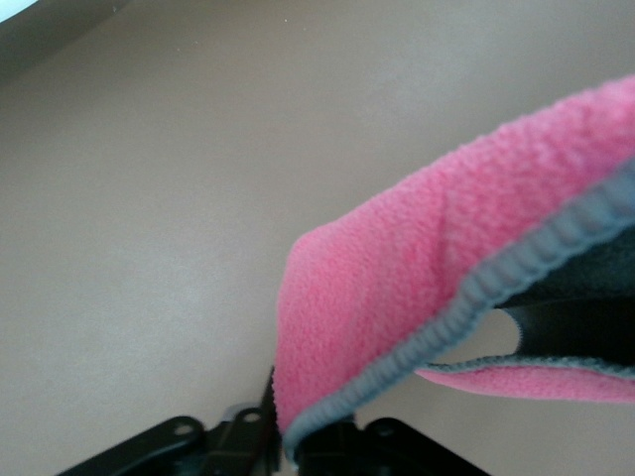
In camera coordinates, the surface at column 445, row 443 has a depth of 38.5 cm.
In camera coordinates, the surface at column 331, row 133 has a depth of 41.6 cm.
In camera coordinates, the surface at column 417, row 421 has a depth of 38.3 cm.
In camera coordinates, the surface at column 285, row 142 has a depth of 40.4 cm.
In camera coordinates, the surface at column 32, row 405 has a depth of 32.1 cm.
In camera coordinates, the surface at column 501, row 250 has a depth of 8.7 cm.
